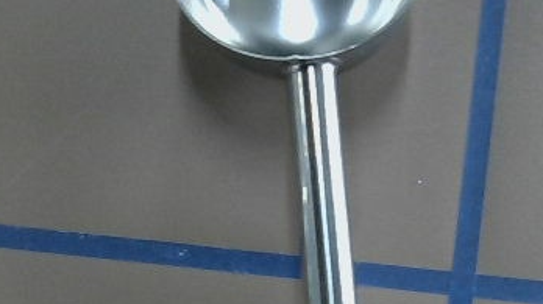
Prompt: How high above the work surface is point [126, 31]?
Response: Approximately 0.0 cm

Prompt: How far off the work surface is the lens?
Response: Approximately 30.3 cm

